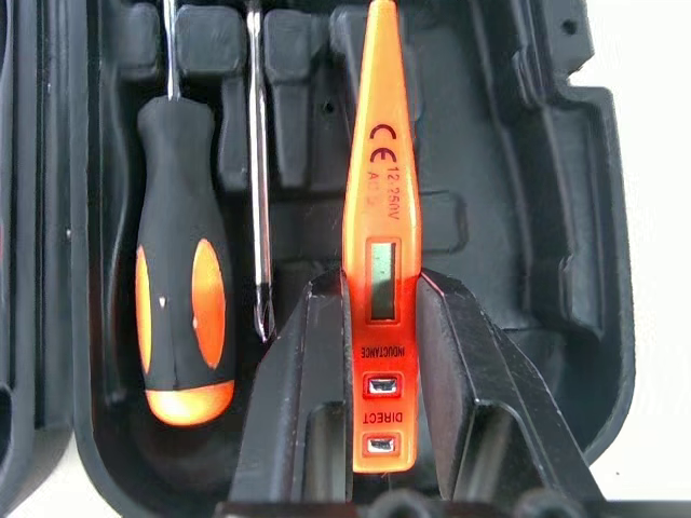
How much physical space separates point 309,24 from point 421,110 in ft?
0.128

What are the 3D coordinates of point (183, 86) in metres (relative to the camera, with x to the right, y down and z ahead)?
(-0.043, -0.047, 0.114)

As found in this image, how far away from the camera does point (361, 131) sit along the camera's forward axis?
0.092m

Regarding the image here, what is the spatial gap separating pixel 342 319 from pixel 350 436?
0.069ft

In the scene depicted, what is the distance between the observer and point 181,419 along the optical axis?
9.8 cm

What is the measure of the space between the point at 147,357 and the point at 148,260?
23 millimetres

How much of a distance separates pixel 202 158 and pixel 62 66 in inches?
1.57

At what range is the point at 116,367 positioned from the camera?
0.099 metres

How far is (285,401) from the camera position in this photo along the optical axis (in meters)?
0.059

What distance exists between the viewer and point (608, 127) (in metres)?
0.115

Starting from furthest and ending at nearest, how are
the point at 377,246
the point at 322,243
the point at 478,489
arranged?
the point at 322,243, the point at 377,246, the point at 478,489

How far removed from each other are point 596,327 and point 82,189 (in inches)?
5.30

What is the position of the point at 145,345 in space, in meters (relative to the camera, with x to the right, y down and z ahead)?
(-0.047, 0.020, 0.100)

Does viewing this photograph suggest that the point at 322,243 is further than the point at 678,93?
No

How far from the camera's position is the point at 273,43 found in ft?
0.371

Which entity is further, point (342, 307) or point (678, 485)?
point (678, 485)

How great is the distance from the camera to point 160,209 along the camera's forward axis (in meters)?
0.104

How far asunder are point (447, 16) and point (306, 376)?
125 millimetres

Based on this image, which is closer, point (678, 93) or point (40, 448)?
point (40, 448)

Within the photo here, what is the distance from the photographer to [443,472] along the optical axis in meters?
0.068

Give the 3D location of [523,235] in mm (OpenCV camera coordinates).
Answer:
(53, -8, 127)

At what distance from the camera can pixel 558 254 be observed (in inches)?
4.75

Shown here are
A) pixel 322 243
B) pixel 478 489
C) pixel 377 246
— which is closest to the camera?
pixel 478 489
